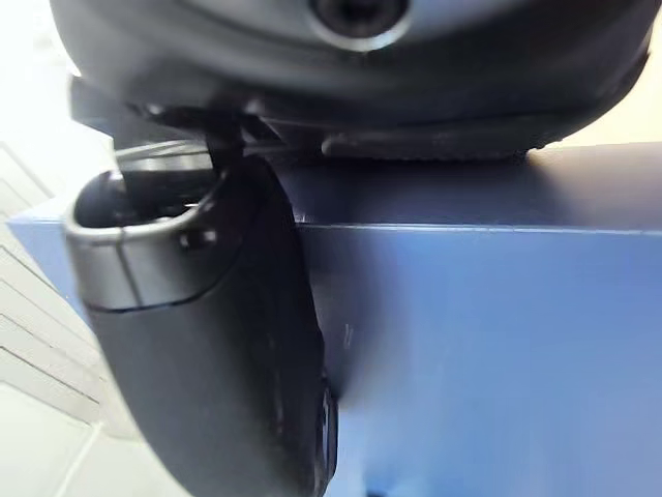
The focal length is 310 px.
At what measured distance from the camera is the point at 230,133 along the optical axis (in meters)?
0.05

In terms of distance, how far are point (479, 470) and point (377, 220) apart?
0.356 feet

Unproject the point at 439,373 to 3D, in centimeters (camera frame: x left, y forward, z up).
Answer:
(-2.8, 8.9, -3.4)

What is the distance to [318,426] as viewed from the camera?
8.3 cm

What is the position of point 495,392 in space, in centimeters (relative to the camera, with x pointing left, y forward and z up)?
(-4.4, 8.8, -3.9)

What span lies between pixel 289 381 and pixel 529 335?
0.06 m

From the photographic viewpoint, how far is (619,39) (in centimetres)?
4.1

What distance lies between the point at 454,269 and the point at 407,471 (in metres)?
0.10

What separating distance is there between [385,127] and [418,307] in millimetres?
43

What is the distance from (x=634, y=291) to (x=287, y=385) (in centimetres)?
7.4

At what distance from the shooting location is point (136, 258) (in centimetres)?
4.6

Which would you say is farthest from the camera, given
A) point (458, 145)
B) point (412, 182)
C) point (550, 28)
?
point (412, 182)

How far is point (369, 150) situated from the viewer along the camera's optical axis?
6.7cm

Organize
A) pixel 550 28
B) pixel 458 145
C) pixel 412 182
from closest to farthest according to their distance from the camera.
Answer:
pixel 550 28 < pixel 458 145 < pixel 412 182

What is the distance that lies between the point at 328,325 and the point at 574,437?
81 mm

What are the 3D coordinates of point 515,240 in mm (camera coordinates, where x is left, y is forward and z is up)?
(-36, 64, 3)

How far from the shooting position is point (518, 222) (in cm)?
6.5

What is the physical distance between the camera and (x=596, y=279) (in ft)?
0.21

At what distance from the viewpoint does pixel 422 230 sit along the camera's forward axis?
0.07 metres

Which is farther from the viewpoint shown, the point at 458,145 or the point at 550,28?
the point at 458,145

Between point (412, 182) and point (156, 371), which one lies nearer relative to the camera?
point (156, 371)

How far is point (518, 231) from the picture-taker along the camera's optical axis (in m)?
0.06
